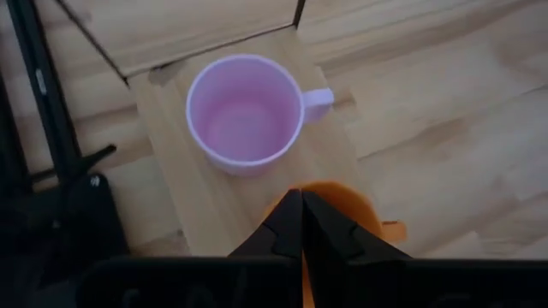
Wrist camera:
the spot at pixel 14,135 depth (cm) ... 29.5
the spot at pixel 219,207 depth (cm) ... 27.7
the spot at pixel 261,214 depth (cm) ... 28.0
the spot at pixel 232,196 depth (cm) ... 28.0
